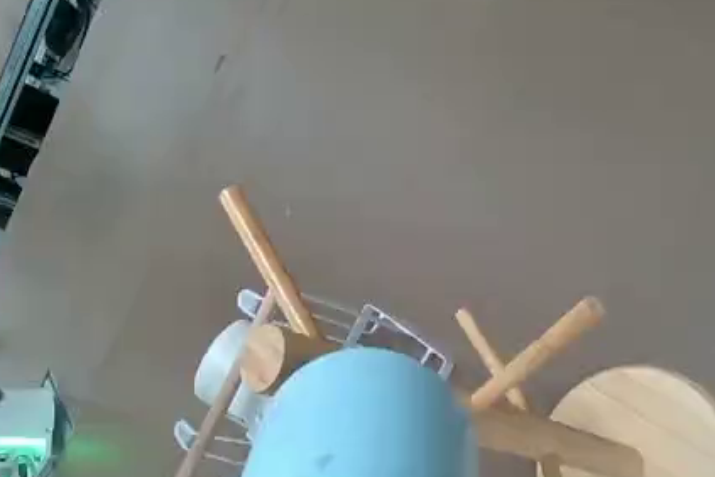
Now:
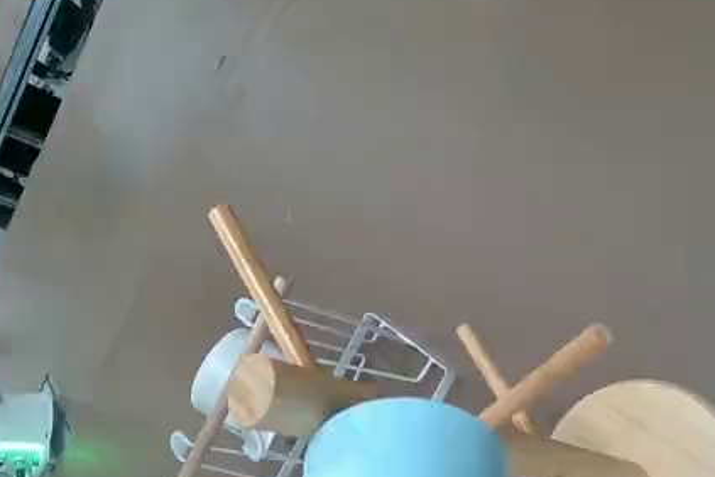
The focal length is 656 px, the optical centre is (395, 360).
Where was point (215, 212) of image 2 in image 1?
[224, 192]
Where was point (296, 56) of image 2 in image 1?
[294, 53]
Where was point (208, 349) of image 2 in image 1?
[210, 341]
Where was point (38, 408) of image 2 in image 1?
[39, 404]
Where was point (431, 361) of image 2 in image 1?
[430, 350]
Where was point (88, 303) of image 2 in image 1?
[88, 300]
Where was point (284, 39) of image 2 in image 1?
[282, 37]
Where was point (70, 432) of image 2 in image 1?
[71, 428]
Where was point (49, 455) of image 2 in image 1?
[51, 451]
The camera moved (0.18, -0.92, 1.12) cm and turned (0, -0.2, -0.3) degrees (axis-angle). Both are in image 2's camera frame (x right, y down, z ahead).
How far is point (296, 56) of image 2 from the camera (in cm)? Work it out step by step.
In image 1: (294, 53)
Lens distortion: small
Corrected for the turn = (294, 53) rotated by (0, 0.2, 0.3) degrees = (298, 53)
Shift in y = 53 − 56 = -3 px, too small to triangulate
Depth ≈ 89.2 cm
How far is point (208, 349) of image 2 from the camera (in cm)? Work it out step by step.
In image 1: (210, 341)
Lens distortion: small
Corrected for the turn = (210, 341) rotated by (0, 0.2, 0.3) degrees = (213, 340)
Shift in y = 340 − 349 = -9 px, too small to triangulate
Depth ≈ 88.0 cm
